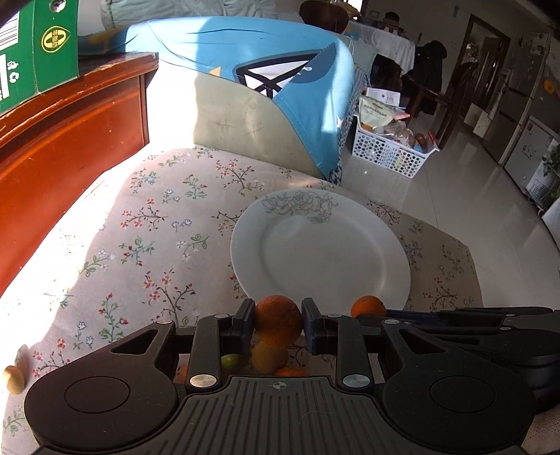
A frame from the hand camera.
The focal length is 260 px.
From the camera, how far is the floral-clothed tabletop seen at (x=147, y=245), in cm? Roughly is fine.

26

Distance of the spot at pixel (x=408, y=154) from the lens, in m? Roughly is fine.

1.08

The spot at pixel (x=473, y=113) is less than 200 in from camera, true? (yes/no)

Yes.

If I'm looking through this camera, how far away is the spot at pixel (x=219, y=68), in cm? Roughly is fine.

30

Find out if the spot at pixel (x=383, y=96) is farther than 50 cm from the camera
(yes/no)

Yes.

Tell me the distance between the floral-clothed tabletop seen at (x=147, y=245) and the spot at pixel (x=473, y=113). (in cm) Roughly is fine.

404

